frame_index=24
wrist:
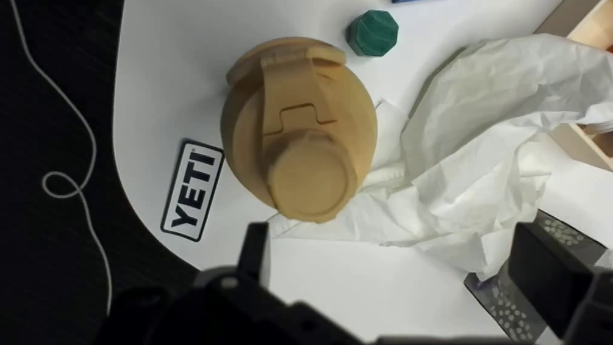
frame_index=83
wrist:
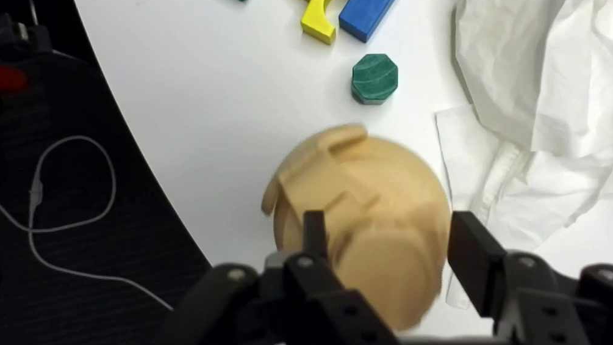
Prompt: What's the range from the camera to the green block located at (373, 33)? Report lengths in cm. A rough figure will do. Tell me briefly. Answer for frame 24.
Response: Looks like 41 centimetres.

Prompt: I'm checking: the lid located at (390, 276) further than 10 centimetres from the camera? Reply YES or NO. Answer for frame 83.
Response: YES

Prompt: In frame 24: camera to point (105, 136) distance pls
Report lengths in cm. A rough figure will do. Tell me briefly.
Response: 127 centimetres from the camera.

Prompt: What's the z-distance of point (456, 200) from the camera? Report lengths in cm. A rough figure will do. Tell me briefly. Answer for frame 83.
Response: Roughly 43 centimetres.

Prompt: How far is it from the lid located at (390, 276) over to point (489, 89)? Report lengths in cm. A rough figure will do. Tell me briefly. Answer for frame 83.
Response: Looks like 29 centimetres.

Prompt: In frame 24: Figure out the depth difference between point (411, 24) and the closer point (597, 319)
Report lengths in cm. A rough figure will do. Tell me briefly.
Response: 36 centimetres more distance.

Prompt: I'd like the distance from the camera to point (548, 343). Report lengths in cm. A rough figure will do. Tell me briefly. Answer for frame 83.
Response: Roughly 8 centimetres.

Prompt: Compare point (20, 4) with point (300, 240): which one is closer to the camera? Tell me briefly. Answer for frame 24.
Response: The closer one is point (300, 240).

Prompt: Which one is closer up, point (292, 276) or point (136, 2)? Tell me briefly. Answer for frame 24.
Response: Looks like point (136, 2).

